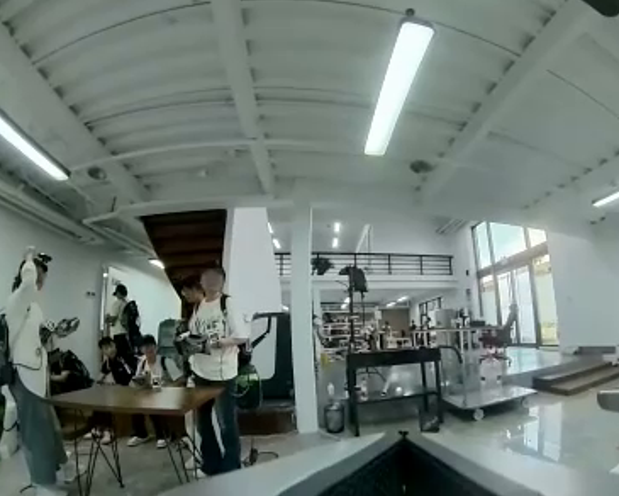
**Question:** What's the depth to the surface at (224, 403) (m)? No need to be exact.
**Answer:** 1.65 m

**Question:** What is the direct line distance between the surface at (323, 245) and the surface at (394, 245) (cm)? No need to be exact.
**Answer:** 147 cm

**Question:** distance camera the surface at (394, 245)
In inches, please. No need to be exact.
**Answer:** 197 in

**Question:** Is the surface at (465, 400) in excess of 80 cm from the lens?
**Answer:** yes

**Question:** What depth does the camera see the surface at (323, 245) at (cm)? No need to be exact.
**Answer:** 544 cm

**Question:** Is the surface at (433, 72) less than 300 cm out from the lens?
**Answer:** yes

